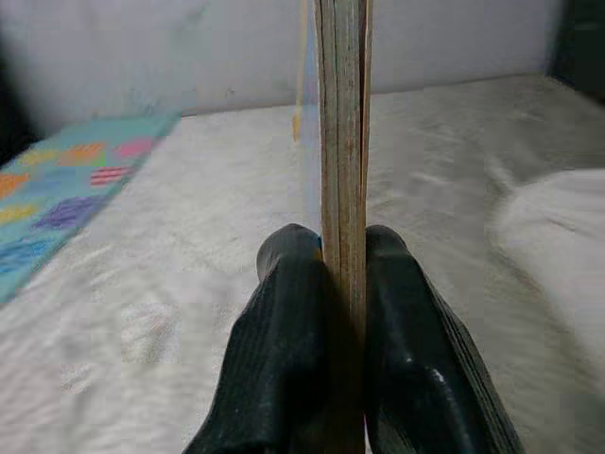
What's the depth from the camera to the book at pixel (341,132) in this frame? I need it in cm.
About 7.6 cm.
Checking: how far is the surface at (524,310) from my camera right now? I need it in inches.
About 21.3 in.
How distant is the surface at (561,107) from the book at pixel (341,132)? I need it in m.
About 1.201 m.
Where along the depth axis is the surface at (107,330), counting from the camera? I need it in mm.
About 631 mm.
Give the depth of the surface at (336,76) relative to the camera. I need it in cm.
About 7.5 cm.
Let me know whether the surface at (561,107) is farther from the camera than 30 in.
Yep.
